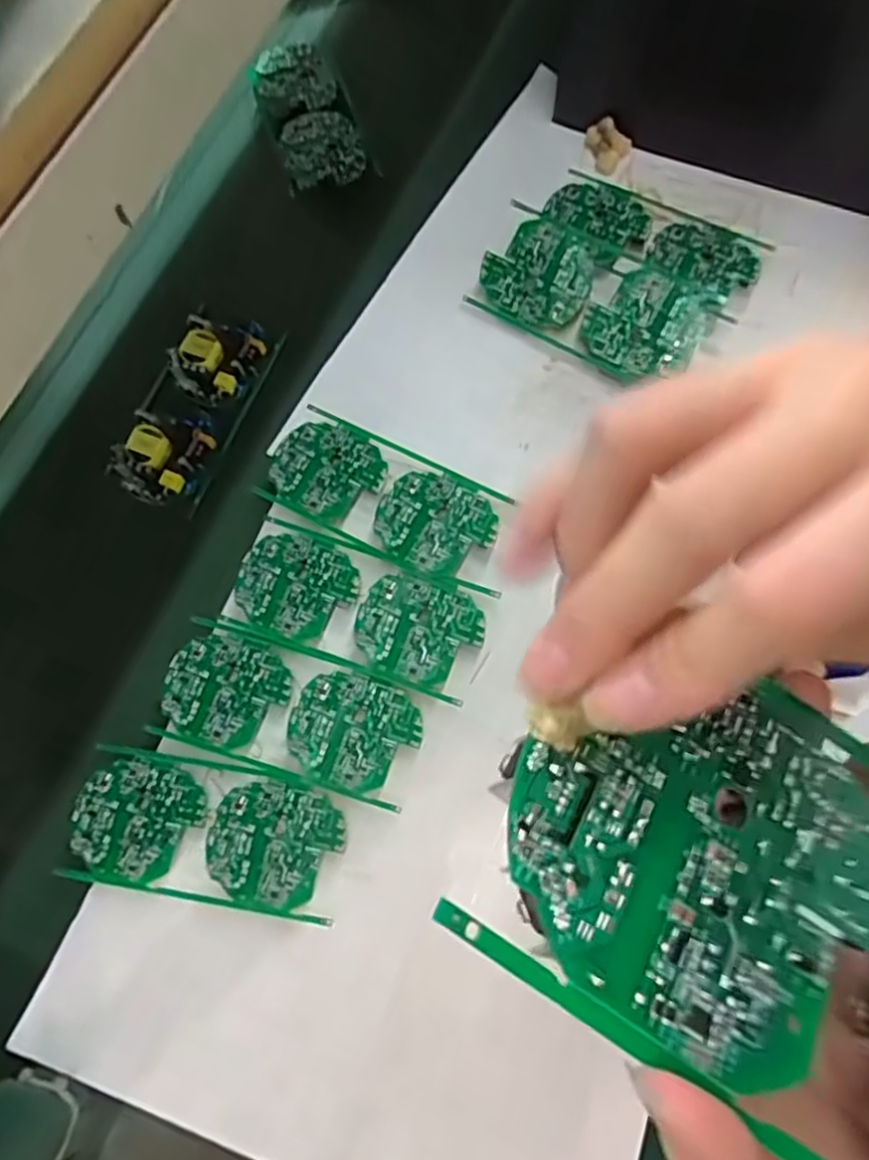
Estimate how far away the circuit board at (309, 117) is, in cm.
73.2
